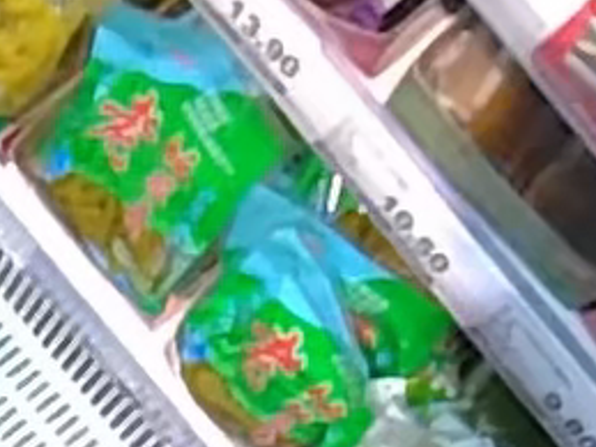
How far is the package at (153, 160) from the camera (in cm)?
95.3
